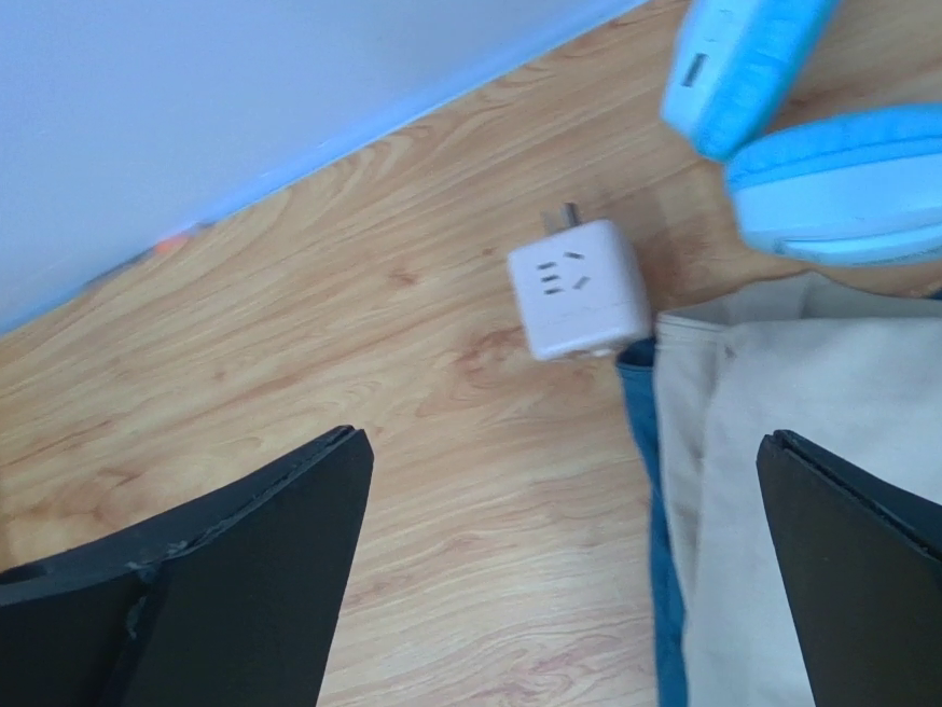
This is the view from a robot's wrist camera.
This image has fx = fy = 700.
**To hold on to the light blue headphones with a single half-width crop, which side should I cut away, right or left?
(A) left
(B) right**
(A)

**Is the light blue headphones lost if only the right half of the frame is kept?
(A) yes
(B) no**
(B)

